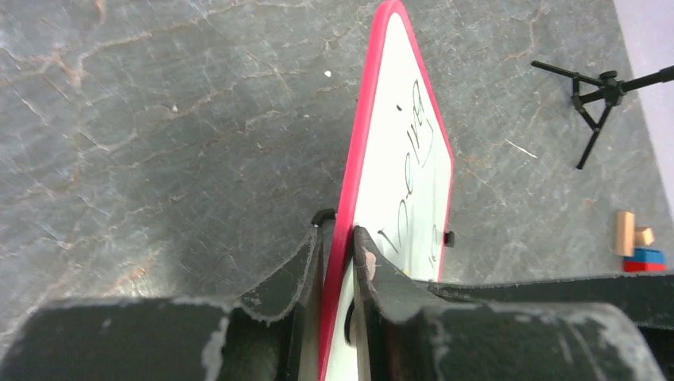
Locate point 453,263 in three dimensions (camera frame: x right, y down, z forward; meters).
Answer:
(0.137, 0.089, 0.423)

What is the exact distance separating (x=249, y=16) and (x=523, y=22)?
0.417 meters

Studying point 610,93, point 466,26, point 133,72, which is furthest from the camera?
point 610,93

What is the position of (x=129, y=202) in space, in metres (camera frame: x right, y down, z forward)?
(-0.175, 0.009, 0.280)

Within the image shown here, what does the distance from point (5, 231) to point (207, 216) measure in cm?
13.7

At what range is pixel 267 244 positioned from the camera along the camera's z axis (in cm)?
32.6

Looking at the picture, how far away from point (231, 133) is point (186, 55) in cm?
8.0

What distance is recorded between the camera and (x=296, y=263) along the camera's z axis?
4.00 inches

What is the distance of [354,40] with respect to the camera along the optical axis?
0.384m

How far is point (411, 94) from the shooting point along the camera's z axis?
0.202 metres

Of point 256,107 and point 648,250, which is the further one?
point 648,250

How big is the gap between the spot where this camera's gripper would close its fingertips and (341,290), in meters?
0.024

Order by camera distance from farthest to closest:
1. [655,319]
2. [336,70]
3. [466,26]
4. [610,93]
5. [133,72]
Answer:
[610,93], [466,26], [336,70], [133,72], [655,319]

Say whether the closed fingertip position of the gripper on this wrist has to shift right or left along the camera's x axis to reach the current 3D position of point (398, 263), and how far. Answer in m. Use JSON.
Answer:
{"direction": "right", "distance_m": 0.035}

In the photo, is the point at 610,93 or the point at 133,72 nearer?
the point at 133,72

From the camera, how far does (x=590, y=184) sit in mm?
560

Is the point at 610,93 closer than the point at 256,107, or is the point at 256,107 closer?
the point at 256,107

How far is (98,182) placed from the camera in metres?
0.272

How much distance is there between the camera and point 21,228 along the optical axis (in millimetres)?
250

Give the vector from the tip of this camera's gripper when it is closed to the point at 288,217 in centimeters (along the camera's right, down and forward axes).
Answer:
(-5.0, 0.7, 18.8)

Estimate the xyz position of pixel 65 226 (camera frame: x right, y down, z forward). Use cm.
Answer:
(-21.2, 2.7, 26.1)

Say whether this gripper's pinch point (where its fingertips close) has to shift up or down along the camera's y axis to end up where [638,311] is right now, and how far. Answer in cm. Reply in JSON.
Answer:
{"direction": "down", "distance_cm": 2.5}

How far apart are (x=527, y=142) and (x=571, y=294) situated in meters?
0.416

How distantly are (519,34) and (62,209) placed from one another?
23.45 inches

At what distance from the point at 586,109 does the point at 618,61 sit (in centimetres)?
19.4

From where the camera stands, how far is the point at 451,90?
1.453 feet

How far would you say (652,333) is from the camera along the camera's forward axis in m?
0.119
